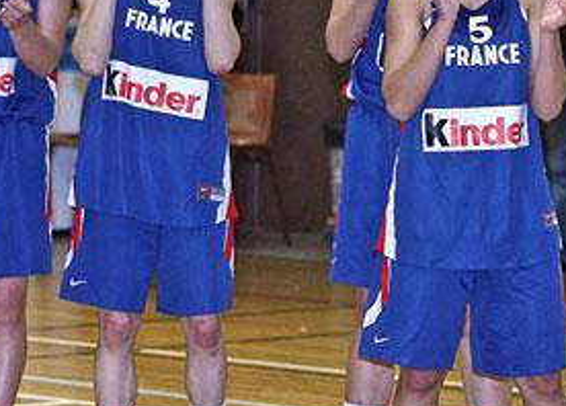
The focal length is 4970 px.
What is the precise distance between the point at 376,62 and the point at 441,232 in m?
1.52

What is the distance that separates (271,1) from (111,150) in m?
18.9

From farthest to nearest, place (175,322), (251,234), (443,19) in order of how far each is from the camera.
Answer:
(251,234) > (175,322) > (443,19)

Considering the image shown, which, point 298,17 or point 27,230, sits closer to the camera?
point 27,230

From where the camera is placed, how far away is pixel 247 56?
33.0m

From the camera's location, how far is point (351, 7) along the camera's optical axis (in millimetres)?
13853

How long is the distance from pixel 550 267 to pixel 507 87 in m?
0.47

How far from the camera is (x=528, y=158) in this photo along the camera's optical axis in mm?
12756

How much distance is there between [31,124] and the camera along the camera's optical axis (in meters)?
14.5

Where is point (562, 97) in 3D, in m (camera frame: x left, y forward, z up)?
(-0.72, 12.86, 0.27)

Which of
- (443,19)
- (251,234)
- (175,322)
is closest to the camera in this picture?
(443,19)

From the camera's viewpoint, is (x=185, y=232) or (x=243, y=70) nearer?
(x=185, y=232)

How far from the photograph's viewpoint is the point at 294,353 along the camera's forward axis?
858 inches

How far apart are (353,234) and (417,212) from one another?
58.7 inches

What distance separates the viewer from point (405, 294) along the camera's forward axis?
1261 centimetres

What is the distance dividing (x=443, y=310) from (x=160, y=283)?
1696mm

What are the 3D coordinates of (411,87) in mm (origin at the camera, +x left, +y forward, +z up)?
(-323, 12527, 292)

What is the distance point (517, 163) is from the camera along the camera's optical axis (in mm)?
12693

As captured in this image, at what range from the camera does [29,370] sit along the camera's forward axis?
20155mm

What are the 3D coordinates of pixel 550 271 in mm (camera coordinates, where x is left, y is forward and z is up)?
(-681, 12656, -175)

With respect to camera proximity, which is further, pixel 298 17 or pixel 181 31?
pixel 298 17

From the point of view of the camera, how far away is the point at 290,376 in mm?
20446

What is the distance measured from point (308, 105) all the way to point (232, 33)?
1857 cm
